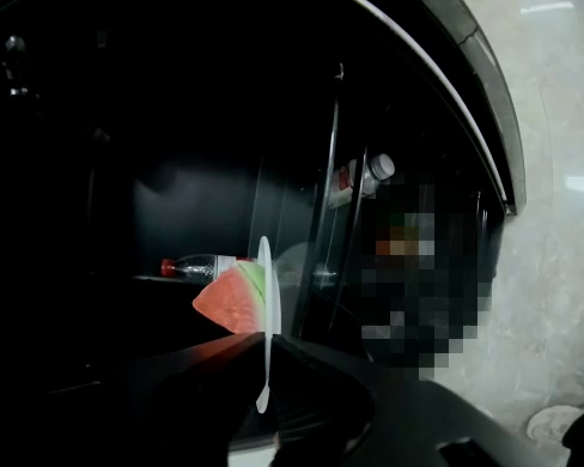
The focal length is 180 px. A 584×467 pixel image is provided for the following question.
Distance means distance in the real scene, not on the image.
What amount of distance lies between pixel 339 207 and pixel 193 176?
0.301 m

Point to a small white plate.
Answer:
(269, 280)

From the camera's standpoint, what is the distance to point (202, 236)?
33.0cm

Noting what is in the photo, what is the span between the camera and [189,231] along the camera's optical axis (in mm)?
320

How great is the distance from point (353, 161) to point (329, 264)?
0.228 meters

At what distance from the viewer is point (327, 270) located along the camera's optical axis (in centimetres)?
41.4

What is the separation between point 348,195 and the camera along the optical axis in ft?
1.074

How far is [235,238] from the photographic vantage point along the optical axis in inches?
13.88

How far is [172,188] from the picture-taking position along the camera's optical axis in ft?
0.965

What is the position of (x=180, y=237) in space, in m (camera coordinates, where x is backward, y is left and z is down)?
(-0.314, 0.218, 0.006)

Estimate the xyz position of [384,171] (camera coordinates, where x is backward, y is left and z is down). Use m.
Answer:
(-0.274, -0.149, -0.100)

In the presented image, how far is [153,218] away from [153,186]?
0.062 m

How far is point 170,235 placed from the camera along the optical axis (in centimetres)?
30.7

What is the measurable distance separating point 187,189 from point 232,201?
0.298 ft

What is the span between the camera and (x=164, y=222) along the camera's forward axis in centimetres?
29.9
